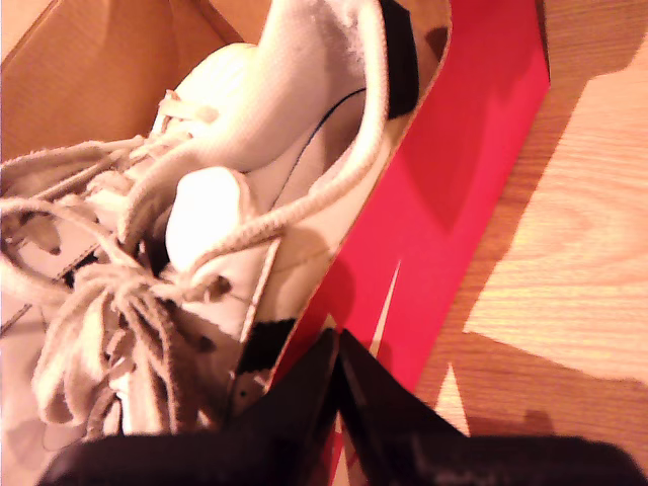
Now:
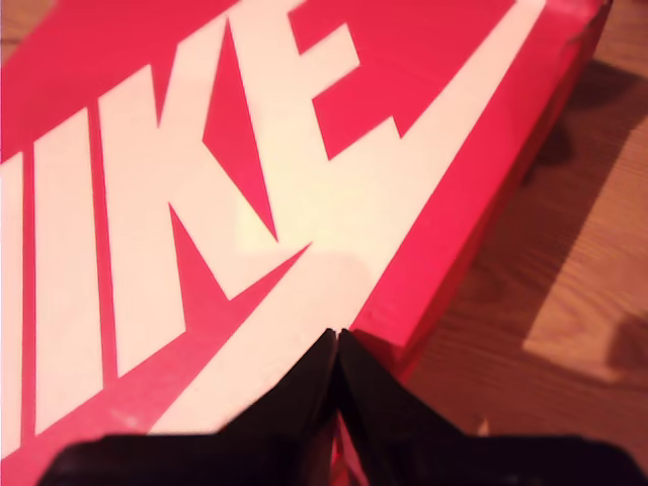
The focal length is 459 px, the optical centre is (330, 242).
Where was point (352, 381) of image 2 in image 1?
on the gripper
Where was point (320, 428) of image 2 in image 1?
on the gripper
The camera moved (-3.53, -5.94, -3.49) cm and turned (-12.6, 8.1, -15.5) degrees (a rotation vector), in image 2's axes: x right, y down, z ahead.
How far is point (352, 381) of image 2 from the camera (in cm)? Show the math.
In image 1: it moves with the camera, so can't triangulate
Depth by eye: about 9.8 cm
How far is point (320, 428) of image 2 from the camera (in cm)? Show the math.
In image 1: it moves with the camera, so can't triangulate
Depth by eye: about 9.2 cm
